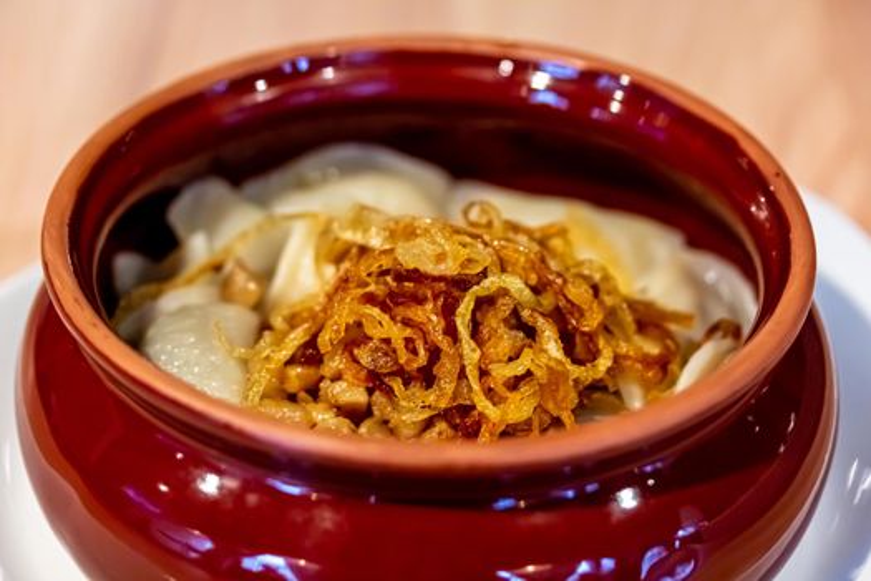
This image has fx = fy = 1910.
1. How big is the brown pot rim near (x=433, y=455) along its longest side, in centimeters? Number only.
10.0
2. So how far away from us is the dumpling near (x=352, y=181) in this picture, in centimeters? Number only.
34.2
